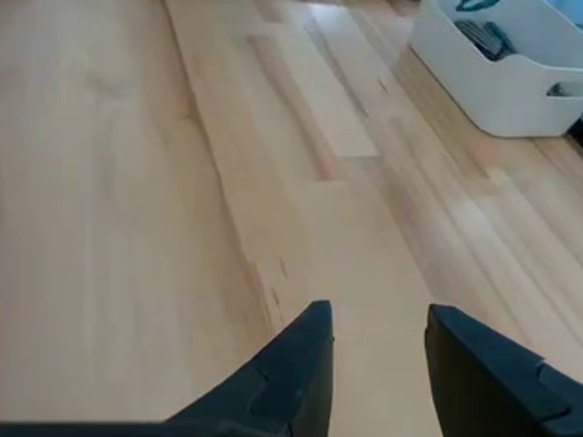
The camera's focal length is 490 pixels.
[request] Depth reading at the spot at pixel (280, 262), in centimeters?
[reply] Somewhere near 29.6 centimeters.
[request] So how far away from us is the spot at pixel (166, 73) in this picture, in centimeters?
[reply] The depth is 40.3 centimeters.
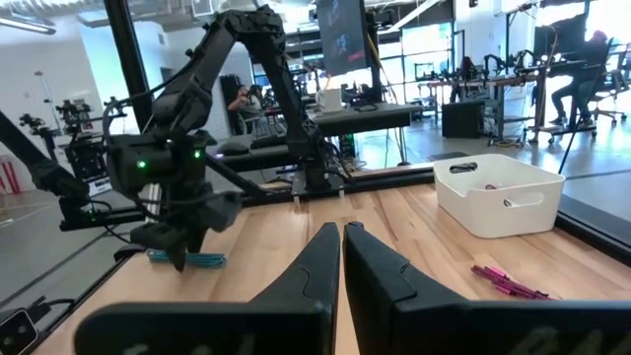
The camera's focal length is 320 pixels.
[request] Depth reading at the spot at pixel (15, 109), in centimeters?
[reply] Somewhere near 383.0 centimeters.
[request] So how far away from us is the spot at pixel (489, 120) in this picture, in centimeters?
[reply] The depth is 425.2 centimeters.
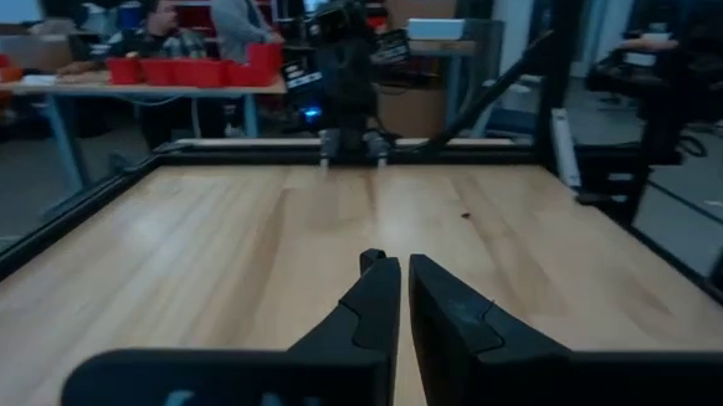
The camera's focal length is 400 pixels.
[request] Depth reading at the spot at pixel (502, 116), in centimeters?
[reply] Somewhere near 219.2 centimeters.
[request] So how far away from us is the spot at pixel (547, 148) in this picture, in centimeters?
[reply] The depth is 73.3 centimeters.
